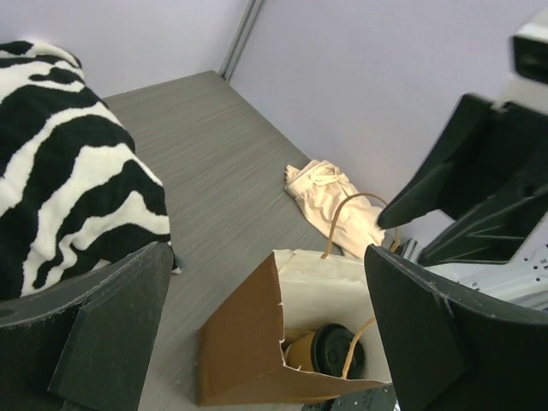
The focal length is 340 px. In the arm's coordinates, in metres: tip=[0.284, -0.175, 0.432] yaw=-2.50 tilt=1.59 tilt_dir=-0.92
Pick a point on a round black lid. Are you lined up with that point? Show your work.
Round black lid: pixel (331, 342)
Going straight down, the gripper lands: below the picture
Offset right in the picture ~ 0.222 m
Offset up in the picture ~ 0.078 m
Picture right, in the arm's axes = (cos(yaw), sin(yaw)) = (cos(-2.50), sin(-2.50)) = (-0.801, -0.598)
Picture up, in the arm's axes = (-sin(yaw), cos(yaw)) = (0.598, -0.801)
Move = offset right * picture right + offset up * picture up = 0.222 * (-0.801, -0.598) + 0.078 * (0.598, -0.801) = (-0.131, -0.195) m
New position = tip + move = (0.284, -0.175) + (-0.131, -0.195) = (0.153, -0.370) m
Length of the move = sqrt((-0.131)**2 + (-0.195)**2) = 0.235 m
Lined up (within 0.02 m)? 0.235 >= 0.02, so no
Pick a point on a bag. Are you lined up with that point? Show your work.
Bag: pixel (300, 290)
Going straight down, the gripper lands: below the picture
Offset right in the picture ~ 0.142 m
Offset up in the picture ~ 0.111 m
Picture right, in the arm's axes = (cos(yaw), sin(yaw)) = (cos(-2.50), sin(-2.50)) = (-0.801, -0.598)
Picture up, in the arm's axes = (-sin(yaw), cos(yaw)) = (0.598, -0.801)
Move = offset right * picture right + offset up * picture up = 0.142 * (-0.801, -0.598) + 0.111 * (0.598, -0.801) = (-0.047, -0.174) m
New position = tip + move = (0.284, -0.175) + (-0.047, -0.174) = (0.237, -0.349) m
Length of the move = sqrt((-0.047)**2 + (-0.174)**2) = 0.180 m
Lined up (within 0.02 m)? 0.180 >= 0.02, so no
